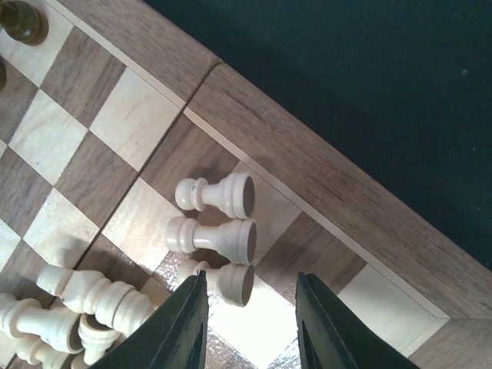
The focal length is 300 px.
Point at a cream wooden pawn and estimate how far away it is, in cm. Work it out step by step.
Pixel: (233, 195)
Opposite edges: (174, 196), (254, 196)
Apparent size = 254 - 174 = 80 px
True size ≈ 2.9 cm
Depth = focal length × true size / apparent size = 300 × 2.9 / 80 = 10.9 cm
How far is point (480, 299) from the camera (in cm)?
10.0
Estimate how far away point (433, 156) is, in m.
0.121
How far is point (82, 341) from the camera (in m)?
0.117
